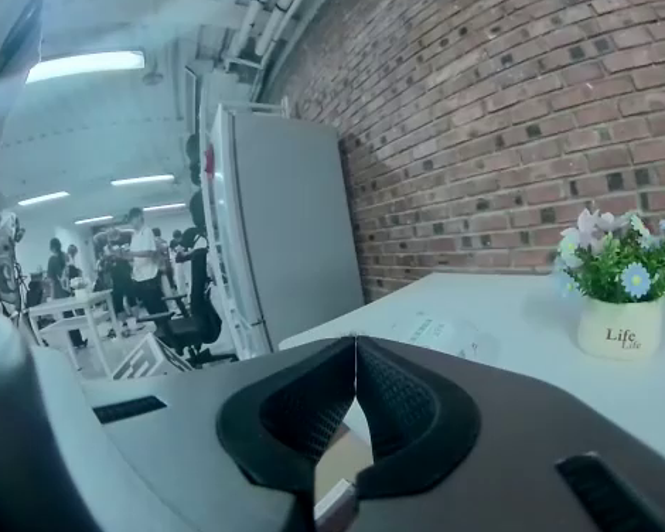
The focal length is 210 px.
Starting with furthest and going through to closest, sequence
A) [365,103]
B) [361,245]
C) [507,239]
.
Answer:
1. [361,245]
2. [365,103]
3. [507,239]

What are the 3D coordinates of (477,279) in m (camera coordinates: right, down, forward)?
(0.439, 0.054, 0.567)

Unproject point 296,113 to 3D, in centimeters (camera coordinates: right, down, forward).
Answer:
(-29.3, -107.8, 130.2)

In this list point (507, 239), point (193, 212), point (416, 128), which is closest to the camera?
point (507, 239)

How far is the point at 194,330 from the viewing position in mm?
1465

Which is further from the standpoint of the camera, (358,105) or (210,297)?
(210,297)

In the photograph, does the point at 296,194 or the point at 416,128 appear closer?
the point at 416,128

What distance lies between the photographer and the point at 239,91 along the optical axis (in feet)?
5.19

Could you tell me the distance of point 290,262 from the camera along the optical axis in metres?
0.85

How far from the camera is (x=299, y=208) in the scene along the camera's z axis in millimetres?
852

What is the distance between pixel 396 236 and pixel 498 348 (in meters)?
0.65

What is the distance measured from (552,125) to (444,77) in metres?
0.39

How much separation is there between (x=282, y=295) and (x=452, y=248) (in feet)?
2.14

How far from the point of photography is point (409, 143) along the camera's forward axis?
679mm

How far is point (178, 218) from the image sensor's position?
4343 millimetres

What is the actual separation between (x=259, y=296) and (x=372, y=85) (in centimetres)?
100.1

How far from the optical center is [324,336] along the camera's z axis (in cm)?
47.1

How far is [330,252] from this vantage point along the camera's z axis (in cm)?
94.1

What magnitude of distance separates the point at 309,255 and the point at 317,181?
0.32 metres

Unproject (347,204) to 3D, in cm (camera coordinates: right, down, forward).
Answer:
(7.3, -31.6, 106.3)

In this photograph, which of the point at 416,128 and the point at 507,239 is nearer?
the point at 507,239

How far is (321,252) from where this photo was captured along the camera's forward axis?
3.011ft

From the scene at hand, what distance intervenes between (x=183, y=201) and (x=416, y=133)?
531.9cm
